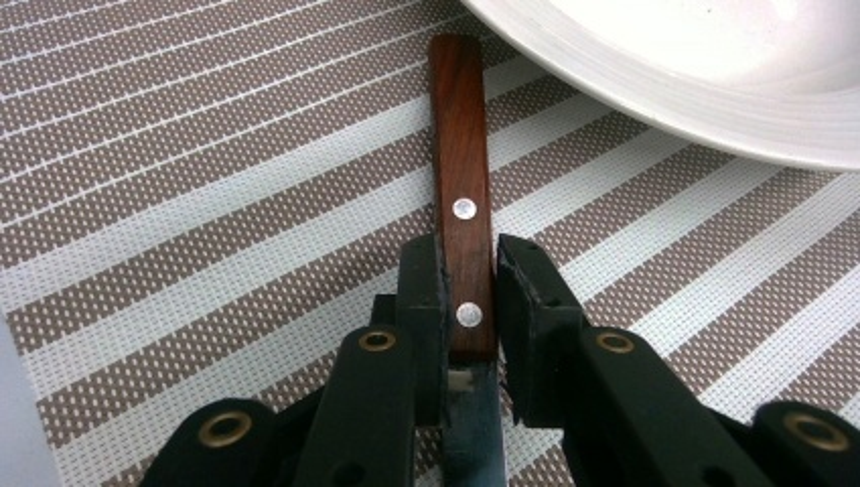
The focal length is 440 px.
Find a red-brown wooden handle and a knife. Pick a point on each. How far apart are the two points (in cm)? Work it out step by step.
Red-brown wooden handle: pixel (461, 167), depth ≈ 10.2 cm
Knife: pixel (473, 447), depth ≈ 8.2 cm
Gap in the image plane ≈ 5.6 cm
Depth gap = 10.2 − 8.2 = 2.0 cm
Total distance = √(gap in the image plane² + depth gap²) = √(5.6² + 2.0²) = 5.9 cm
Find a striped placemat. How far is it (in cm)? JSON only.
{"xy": [216, 195], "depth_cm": 11.8}
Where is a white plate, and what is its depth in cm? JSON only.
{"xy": [733, 72], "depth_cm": 14.6}
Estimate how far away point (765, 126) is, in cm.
10.5
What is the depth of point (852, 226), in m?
0.135
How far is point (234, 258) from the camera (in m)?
0.111
